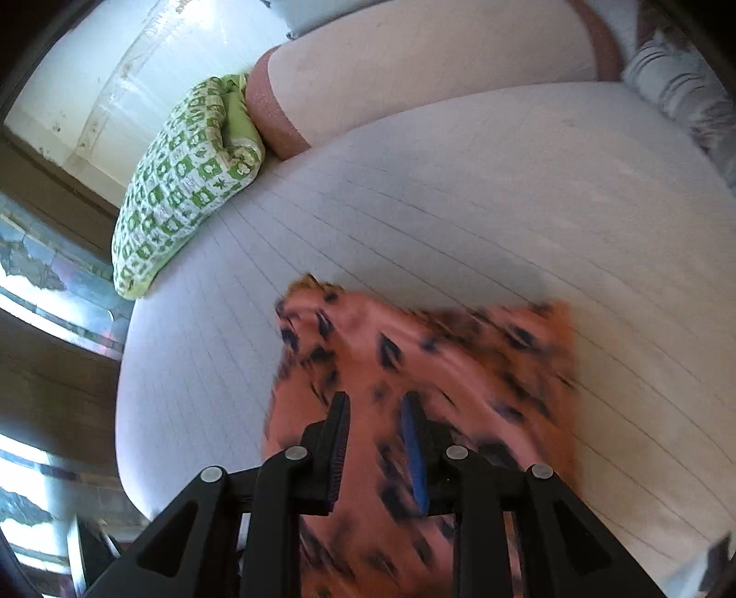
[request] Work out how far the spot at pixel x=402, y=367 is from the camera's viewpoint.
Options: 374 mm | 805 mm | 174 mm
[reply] 174 mm
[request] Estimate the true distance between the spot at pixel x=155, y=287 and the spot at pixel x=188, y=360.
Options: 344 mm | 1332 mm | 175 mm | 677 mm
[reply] 344 mm
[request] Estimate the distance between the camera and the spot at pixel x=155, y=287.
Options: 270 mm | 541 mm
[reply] 541 mm
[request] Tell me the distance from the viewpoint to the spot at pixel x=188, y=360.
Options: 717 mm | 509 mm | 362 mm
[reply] 362 mm
